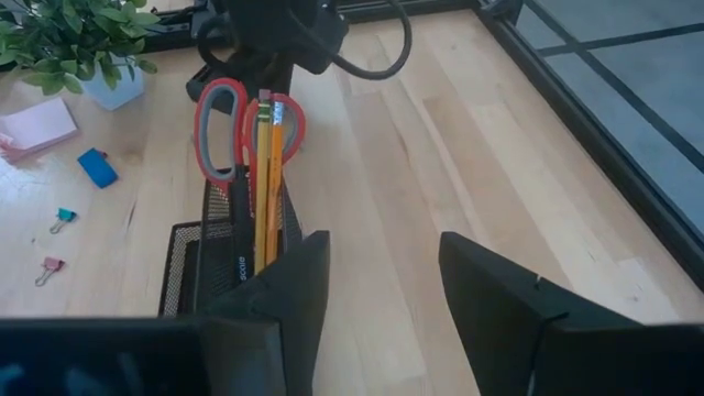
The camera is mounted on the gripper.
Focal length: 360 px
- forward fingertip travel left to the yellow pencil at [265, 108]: 14.2 centimetres.
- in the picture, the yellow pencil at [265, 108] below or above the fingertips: Above.
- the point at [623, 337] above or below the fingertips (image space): Below.
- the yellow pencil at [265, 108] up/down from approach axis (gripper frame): 2.8 centimetres up.
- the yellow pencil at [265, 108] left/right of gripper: Left.
